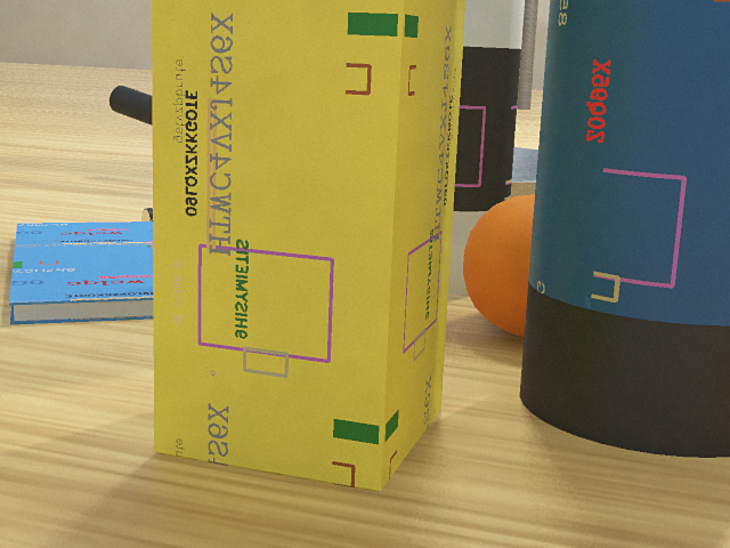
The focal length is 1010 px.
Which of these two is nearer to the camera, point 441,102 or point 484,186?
point 441,102

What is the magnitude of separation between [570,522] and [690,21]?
0.444 feet

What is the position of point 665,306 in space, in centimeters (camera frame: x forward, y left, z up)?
(28.6, -8.5, -0.9)

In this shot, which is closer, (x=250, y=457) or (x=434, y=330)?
(x=250, y=457)

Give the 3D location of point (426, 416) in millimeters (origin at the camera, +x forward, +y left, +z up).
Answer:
(304, -18, -43)

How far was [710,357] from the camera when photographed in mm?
288

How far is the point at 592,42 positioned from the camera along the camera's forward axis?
11.28 inches

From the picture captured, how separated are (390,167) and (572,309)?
8.9 cm

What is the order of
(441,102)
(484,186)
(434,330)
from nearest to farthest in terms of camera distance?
(441,102)
(434,330)
(484,186)

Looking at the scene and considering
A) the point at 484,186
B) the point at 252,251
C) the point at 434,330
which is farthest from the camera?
the point at 484,186

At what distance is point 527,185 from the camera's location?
0.550 meters

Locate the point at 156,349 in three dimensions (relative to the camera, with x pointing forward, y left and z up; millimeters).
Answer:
(274, 57, -21)

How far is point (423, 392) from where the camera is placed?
29.7cm

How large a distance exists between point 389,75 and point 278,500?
0.358 feet

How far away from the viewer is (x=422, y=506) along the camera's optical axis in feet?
0.839

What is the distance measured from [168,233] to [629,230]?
12.9 centimetres

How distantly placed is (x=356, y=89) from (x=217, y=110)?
3.7 cm

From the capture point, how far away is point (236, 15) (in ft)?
0.813

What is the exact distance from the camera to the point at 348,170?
0.810ft

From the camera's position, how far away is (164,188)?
0.263 m

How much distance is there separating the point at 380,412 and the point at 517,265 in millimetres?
142

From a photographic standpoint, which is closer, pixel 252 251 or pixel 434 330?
pixel 252 251

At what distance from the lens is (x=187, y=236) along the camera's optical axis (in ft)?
0.867
